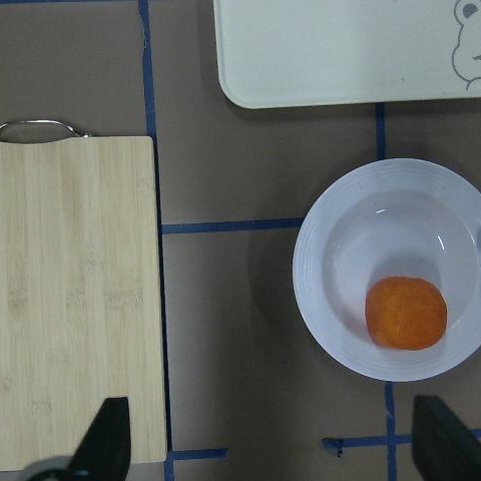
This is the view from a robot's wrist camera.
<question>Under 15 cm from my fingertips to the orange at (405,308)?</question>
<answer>No.</answer>
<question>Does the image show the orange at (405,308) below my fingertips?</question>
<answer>No.</answer>
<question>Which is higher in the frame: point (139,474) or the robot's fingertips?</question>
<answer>In the frame, the robot's fingertips appear higher than point (139,474).</answer>
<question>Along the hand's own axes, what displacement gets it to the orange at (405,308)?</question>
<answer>It's 14.6 cm right, 3.4 cm down and 26.8 cm forward.</answer>
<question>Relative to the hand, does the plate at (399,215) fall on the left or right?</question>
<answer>For the plate at (399,215), it's right.</answer>
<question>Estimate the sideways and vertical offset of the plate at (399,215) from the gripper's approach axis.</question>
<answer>The in-plane displacement from the gripper axis to the plate at (399,215) amounts to 16.0 cm right and 4.8 cm up.</answer>
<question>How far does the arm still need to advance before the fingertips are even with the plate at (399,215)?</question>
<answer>Looks like 33.4 cm.</answer>
